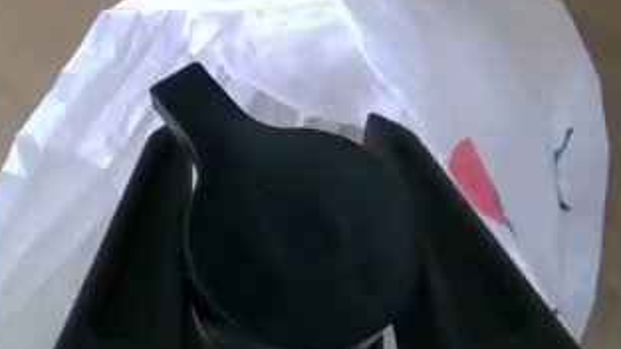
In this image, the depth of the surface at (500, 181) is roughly nineteen centimetres.
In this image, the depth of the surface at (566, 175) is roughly twenty-one centimetres.
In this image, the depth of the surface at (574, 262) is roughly twenty-one centimetres.
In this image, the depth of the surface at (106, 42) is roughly twenty-nine centimetres.
